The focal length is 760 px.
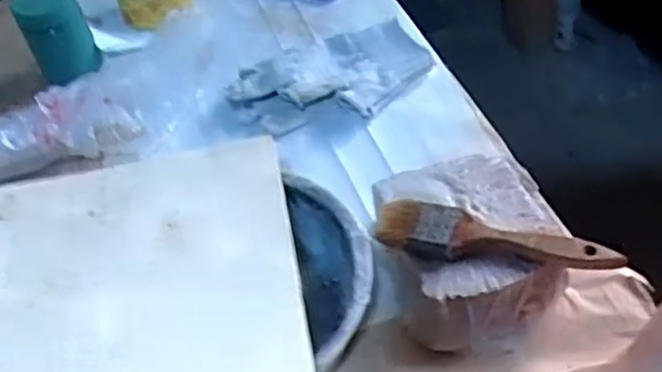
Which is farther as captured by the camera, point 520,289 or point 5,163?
point 5,163

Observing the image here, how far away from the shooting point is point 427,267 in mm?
546

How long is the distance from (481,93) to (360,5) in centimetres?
92.2

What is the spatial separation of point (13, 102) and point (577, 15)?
4.804ft

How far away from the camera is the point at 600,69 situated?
1.75m

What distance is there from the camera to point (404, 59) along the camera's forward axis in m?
0.81

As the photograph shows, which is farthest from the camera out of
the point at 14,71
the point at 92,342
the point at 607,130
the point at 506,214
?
the point at 607,130

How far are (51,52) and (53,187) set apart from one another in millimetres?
265

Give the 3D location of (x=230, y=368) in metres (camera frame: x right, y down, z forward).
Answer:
(-0.063, 0.116, 0.493)

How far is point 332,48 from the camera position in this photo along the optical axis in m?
0.83

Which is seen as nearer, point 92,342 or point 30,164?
point 92,342

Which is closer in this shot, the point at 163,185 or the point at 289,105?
the point at 163,185

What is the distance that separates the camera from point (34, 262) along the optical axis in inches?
22.69

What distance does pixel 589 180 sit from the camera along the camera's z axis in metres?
1.76

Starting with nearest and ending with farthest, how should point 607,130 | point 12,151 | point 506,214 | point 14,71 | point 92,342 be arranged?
point 92,342, point 506,214, point 12,151, point 14,71, point 607,130

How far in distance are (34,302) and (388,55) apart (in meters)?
0.43

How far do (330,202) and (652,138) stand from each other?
1343mm

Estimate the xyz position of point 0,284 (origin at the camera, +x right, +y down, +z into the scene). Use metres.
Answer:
(-0.231, 0.069, 0.565)

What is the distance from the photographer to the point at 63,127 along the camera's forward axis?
76.4 cm

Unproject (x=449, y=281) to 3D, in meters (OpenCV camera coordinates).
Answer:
(0.085, 0.068, 0.532)

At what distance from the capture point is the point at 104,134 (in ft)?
2.53

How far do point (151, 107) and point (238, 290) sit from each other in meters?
0.34

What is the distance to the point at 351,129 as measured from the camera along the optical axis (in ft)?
2.51
